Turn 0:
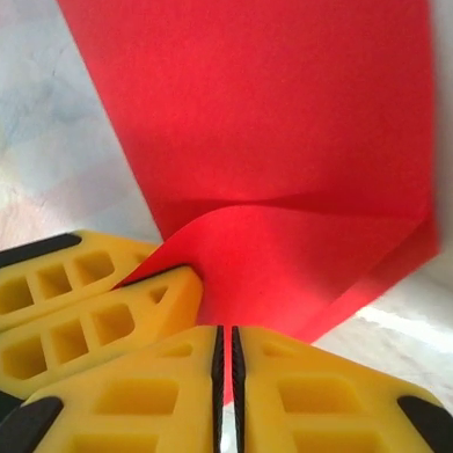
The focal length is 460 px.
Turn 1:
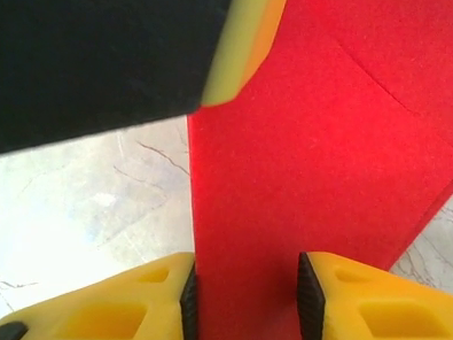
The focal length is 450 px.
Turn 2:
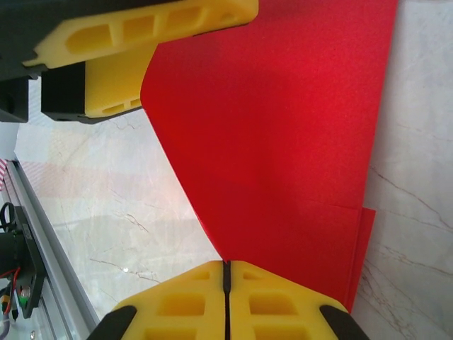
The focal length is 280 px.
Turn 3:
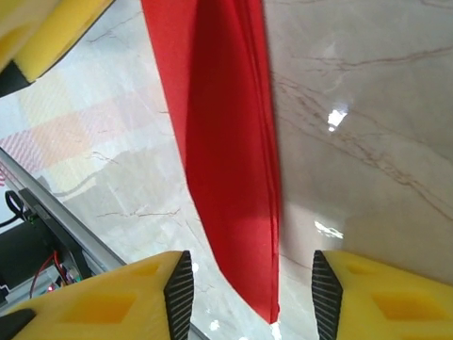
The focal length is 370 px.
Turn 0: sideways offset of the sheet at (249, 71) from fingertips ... right: 0.005 meters
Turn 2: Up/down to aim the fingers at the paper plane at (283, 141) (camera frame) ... up
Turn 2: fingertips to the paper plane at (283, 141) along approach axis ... 0.037 meters
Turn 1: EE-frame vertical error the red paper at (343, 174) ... up: 0.014 meters
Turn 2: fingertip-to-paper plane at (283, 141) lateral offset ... right: 0.022 meters
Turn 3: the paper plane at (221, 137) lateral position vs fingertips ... left: 0.008 meters
